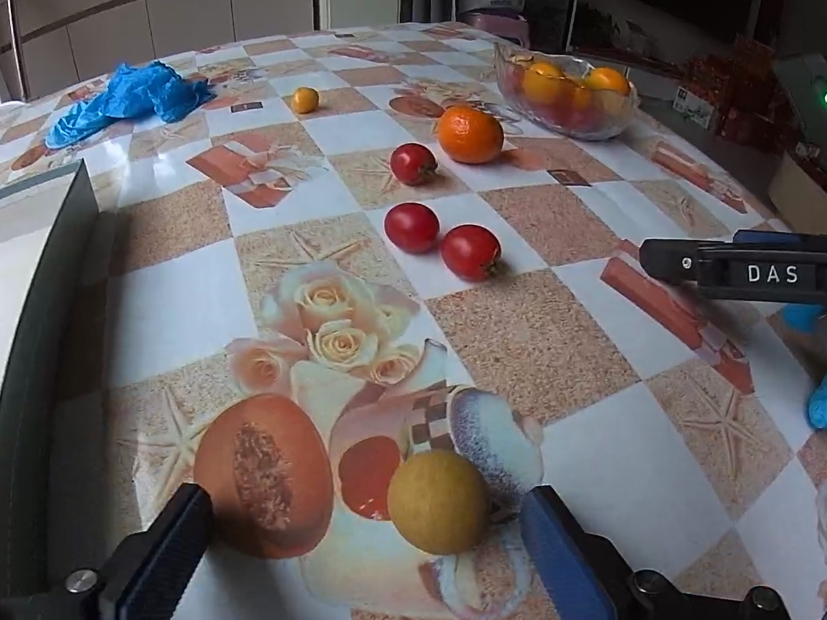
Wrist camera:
width of the tan round fruit located at <439, 505> in scene: 2.4cm
